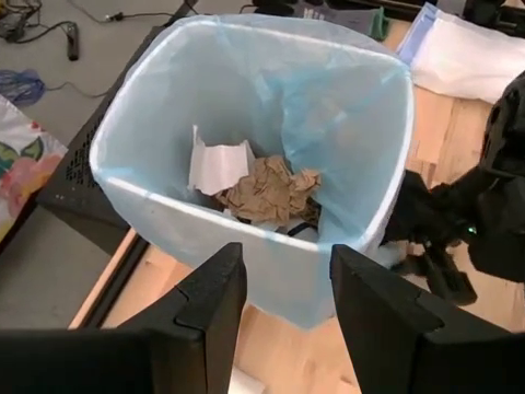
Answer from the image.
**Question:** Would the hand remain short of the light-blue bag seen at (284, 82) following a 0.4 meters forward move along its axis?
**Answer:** No.

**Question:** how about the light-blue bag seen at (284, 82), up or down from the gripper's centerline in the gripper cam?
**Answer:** Up.

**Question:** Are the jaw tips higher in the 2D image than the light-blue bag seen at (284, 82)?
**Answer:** No.

